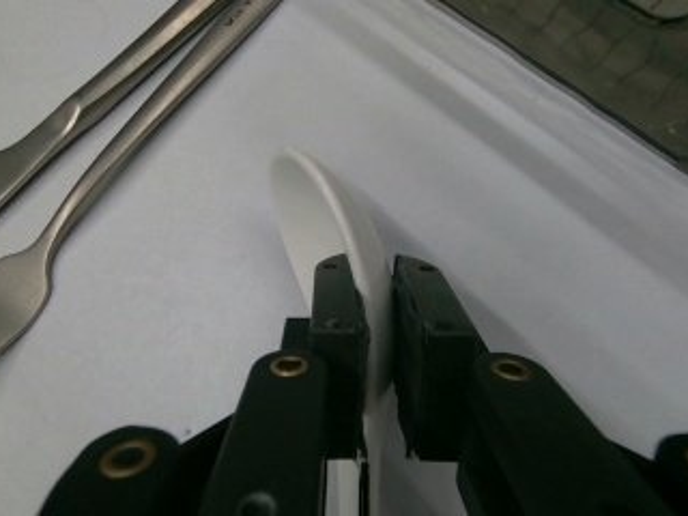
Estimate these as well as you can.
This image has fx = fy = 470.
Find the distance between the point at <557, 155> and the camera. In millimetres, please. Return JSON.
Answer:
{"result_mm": 136}
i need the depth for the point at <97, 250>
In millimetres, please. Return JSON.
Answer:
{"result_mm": 131}
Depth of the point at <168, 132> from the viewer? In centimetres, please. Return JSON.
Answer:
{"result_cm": 14.5}
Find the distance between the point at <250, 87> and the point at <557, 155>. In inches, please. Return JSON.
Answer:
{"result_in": 3.8}
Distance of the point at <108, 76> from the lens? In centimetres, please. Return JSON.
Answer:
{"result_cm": 15.0}
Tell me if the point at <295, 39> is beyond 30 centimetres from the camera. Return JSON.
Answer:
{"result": false}
